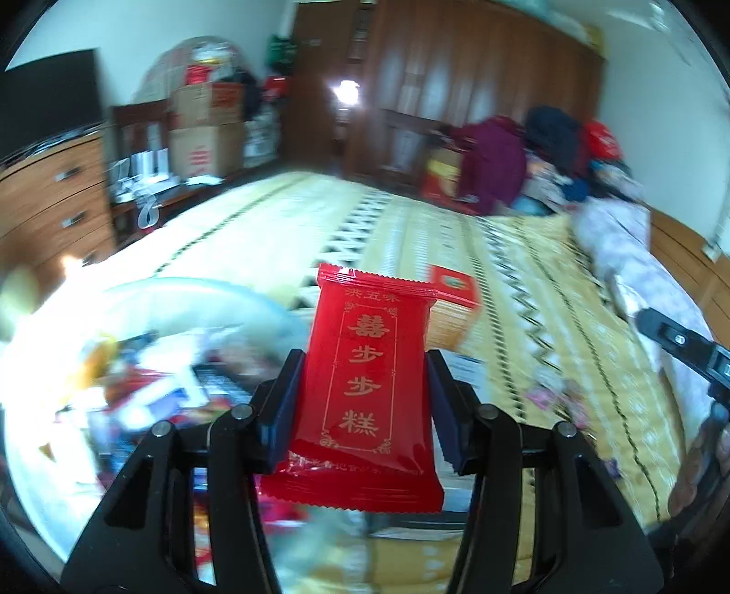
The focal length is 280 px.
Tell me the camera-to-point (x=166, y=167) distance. 109.0 centimeters
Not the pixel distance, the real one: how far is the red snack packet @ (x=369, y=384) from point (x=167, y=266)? 55.1 centimeters
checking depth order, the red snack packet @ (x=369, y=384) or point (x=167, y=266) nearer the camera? the red snack packet @ (x=369, y=384)
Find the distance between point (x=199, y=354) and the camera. 23.9 centimeters
